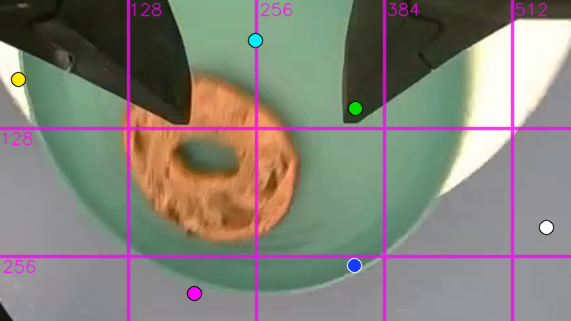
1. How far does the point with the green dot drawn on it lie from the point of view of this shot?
9.3 cm
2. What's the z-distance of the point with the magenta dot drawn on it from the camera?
32.7 cm
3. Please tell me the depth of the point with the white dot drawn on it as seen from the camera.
25.3 cm
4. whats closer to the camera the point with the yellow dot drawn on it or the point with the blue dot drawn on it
the point with the blue dot drawn on it
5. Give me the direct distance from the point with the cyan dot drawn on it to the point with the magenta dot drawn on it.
19.3 cm
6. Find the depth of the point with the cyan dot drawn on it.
25.6 cm
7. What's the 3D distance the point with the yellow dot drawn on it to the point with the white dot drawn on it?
36.0 cm
